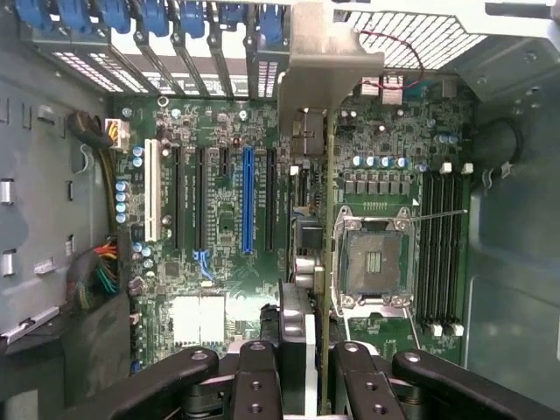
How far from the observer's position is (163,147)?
0.297 m

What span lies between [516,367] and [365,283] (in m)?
0.128

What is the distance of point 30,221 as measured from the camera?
20.0cm

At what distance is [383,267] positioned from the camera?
317mm

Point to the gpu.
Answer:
[328,263]

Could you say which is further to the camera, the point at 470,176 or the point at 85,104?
the point at 470,176

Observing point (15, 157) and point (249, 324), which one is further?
point (249, 324)

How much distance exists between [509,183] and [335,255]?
0.501ft

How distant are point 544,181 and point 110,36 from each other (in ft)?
0.954

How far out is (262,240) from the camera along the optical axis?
310mm

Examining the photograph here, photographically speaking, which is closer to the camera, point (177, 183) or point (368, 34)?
point (368, 34)

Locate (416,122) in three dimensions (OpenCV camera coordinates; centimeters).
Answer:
(12.5, -8.3, 31.3)

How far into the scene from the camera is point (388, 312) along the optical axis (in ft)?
1.021

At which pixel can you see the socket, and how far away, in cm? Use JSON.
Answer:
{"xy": [375, 257], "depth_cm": 31.8}

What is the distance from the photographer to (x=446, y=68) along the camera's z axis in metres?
0.268

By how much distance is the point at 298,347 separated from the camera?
0.110 m

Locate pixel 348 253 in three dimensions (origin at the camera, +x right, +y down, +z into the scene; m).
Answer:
(0.063, 0.036, 0.314)

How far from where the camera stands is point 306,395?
0.109 m

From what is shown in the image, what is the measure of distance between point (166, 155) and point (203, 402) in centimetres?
23.3
